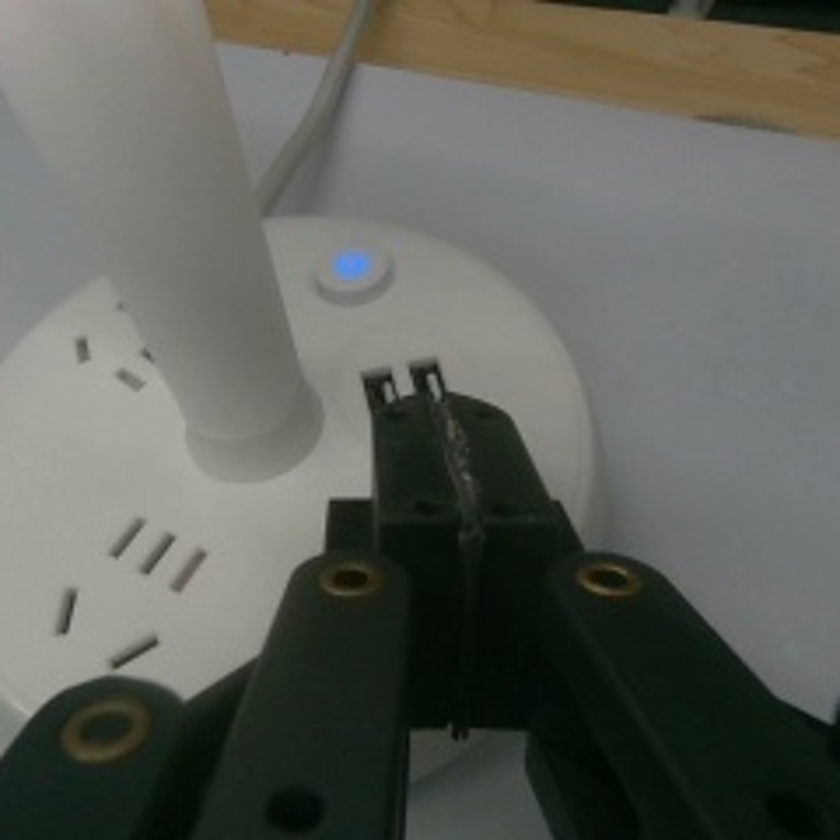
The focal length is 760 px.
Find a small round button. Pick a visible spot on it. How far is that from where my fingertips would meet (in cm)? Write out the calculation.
Where the fingertips would meet: pixel (419, 463), depth ≈ 11.2 cm
Small round button: pixel (351, 278), depth ≈ 14.7 cm
Forward = object depth − fingertip depth = 14.7 − 11.2 = 3.5 cm
Right of the fingertips ≈ -1.0 cm
Down from the fingertips ≈ -3.4 cm
Straight-line distance = √(forward² + right² + down²) = √(3.5² + (-1.0)² + (-3.4)²) = 5.0 cm
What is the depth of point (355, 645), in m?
0.063
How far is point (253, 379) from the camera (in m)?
0.111
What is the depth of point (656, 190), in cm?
20.3
